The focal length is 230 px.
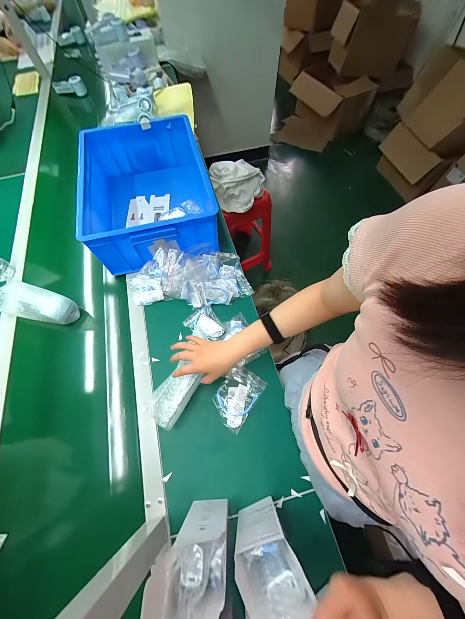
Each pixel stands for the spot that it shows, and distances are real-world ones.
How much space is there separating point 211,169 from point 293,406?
41.02 inches

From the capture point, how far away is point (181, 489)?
473mm

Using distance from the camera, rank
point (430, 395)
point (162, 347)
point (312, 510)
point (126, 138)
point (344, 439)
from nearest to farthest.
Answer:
point (430, 395), point (344, 439), point (312, 510), point (162, 347), point (126, 138)

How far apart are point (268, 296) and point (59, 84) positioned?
144.7 cm

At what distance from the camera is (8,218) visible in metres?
0.996

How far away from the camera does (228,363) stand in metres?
0.450

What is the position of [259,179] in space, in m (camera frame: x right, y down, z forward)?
(0.123, -0.594, 1.065)

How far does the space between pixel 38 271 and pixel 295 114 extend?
244.8 cm

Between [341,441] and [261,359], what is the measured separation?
30.1 cm

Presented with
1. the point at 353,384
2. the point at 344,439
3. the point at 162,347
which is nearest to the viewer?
the point at 353,384

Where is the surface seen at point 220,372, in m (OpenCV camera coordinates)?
(-0.023, 0.123, 0.455)

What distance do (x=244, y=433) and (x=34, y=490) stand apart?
1.673ft

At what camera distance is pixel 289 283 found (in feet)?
4.917

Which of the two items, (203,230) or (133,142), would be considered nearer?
(203,230)

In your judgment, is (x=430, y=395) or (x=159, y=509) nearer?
(x=430, y=395)

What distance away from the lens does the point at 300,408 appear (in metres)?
0.419

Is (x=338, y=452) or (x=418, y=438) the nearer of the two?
(x=418, y=438)

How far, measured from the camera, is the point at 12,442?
61.4 cm

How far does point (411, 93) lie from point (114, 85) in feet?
5.364

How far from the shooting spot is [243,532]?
1.209 ft

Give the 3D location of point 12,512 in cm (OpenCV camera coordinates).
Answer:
(-46.0, 42.4, 48.9)

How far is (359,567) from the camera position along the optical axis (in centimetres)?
38.3

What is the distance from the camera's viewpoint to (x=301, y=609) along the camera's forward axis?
0.901ft
